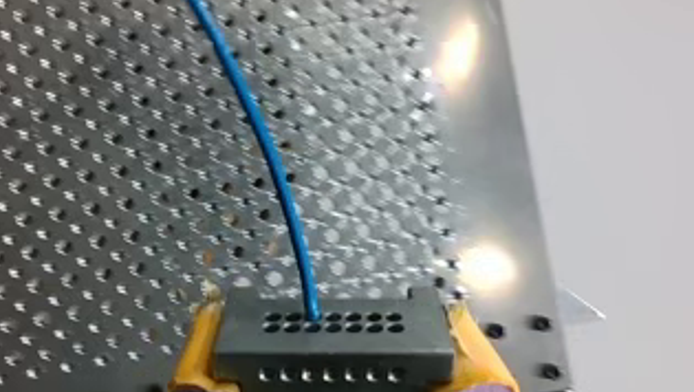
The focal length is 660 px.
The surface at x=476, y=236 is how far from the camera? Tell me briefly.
The depth is 16.4 inches.
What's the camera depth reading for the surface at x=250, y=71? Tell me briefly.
16.2 inches, roughly.
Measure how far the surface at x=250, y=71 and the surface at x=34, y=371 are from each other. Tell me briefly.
The distance is about 8.8 inches.
